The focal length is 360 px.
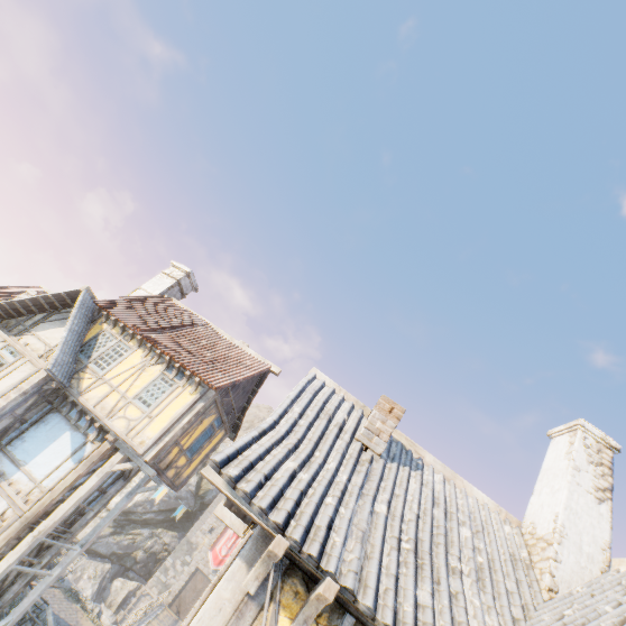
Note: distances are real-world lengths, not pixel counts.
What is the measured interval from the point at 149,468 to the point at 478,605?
10.5m

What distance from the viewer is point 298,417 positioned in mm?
5955

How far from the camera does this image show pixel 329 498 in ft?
15.2

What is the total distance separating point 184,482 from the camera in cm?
1476

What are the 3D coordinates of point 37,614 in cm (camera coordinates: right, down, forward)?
(-1057, 1164, 1405)

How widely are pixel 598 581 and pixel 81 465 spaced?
44.1 feet

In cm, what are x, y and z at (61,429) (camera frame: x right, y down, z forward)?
(-864, 404, 1262)

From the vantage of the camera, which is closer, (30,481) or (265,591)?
(265,591)

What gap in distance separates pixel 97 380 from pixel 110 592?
119ft

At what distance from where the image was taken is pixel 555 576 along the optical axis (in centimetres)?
547

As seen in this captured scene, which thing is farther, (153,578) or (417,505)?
(153,578)

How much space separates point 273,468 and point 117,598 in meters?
45.3

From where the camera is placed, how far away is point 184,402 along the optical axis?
12.8 m

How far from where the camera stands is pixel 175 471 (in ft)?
44.6

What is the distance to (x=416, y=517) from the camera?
17.4ft

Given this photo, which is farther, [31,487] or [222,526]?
[222,526]

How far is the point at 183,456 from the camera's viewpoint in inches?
532

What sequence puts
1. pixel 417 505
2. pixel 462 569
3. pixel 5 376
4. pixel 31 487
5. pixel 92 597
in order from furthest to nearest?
pixel 92 597 → pixel 5 376 → pixel 31 487 → pixel 417 505 → pixel 462 569

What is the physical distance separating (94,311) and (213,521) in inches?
1379

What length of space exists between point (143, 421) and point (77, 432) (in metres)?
2.36

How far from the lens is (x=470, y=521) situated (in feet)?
19.8

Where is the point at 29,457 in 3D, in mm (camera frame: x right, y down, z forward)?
(-9211, 4740, 11983)

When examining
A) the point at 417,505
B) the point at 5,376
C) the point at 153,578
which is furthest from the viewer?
the point at 153,578
